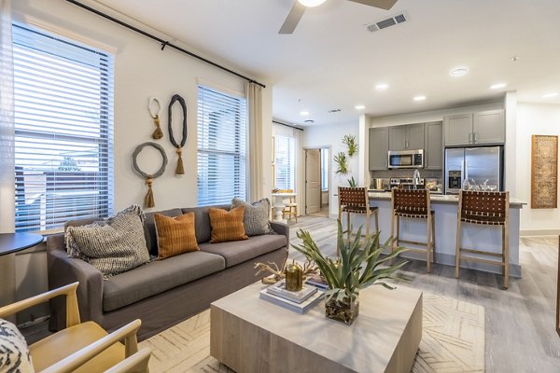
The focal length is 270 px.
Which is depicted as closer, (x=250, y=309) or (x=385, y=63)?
(x=250, y=309)

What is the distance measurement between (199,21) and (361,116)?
4.74 metres

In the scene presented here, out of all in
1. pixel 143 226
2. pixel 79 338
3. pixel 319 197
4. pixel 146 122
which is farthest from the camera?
pixel 319 197

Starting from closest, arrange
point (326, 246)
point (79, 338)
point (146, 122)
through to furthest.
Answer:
point (79, 338)
point (146, 122)
point (326, 246)

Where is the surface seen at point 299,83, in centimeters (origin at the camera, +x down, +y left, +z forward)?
(-171, -32, 448)

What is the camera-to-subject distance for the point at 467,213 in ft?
10.3

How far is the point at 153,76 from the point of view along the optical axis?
2957 mm

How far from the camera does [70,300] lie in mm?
1418

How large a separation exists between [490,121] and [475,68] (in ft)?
5.71

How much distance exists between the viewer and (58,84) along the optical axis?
2334 mm

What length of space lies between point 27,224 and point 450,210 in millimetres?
4562

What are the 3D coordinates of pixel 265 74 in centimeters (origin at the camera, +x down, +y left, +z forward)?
(-170, 22, 411)

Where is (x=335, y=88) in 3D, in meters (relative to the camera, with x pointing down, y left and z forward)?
(-1.70, -0.96, 4.69)

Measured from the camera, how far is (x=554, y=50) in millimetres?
3271

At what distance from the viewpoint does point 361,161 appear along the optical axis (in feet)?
22.0

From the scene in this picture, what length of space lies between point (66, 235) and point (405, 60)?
4125mm

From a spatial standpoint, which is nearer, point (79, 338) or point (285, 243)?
point (79, 338)

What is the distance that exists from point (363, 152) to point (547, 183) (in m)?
3.60

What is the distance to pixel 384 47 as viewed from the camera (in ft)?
10.6

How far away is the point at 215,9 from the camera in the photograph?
256 cm

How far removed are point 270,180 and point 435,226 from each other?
8.33ft

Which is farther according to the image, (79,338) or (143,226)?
(143,226)

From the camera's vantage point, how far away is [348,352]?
1210mm
